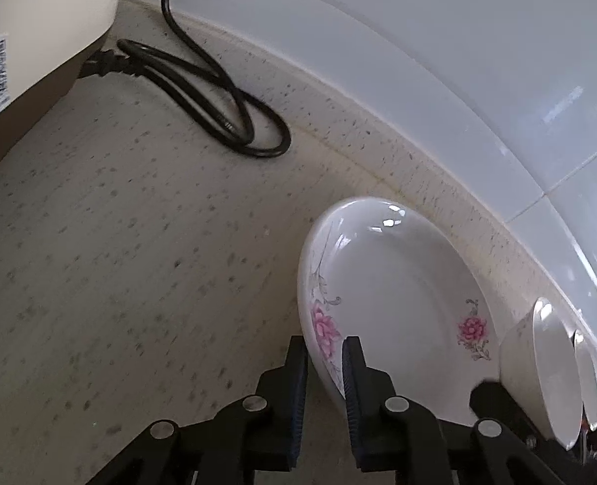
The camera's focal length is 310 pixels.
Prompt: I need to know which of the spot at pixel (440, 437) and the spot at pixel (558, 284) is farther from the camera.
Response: The spot at pixel (558, 284)

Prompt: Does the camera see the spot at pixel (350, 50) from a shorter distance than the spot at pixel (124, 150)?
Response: No

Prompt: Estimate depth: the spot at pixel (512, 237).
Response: 21.6 cm

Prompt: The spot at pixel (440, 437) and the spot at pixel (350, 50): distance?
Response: 19.1 cm

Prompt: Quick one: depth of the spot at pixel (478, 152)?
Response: 17.7 cm

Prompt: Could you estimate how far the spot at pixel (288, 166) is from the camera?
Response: 18.0 cm

